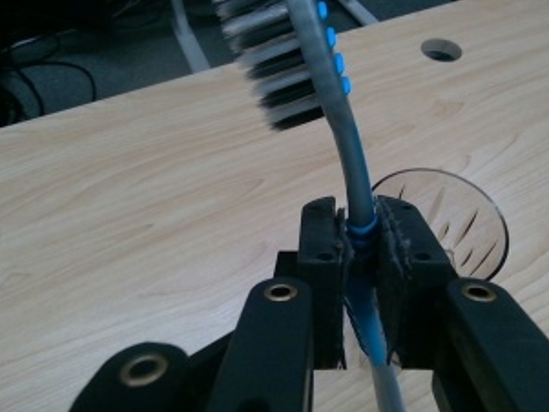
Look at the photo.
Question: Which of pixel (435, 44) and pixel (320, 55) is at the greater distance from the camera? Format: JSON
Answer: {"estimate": "pixel (435, 44)"}

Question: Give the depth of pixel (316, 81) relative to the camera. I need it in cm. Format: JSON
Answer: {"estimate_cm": 8.2}

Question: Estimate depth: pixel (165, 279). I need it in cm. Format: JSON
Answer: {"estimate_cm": 30.2}

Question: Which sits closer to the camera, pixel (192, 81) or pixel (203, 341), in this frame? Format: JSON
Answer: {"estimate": "pixel (203, 341)"}

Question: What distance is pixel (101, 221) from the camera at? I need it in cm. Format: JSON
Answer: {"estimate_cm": 33.6}

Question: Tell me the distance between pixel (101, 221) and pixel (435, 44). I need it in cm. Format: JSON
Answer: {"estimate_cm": 41.4}

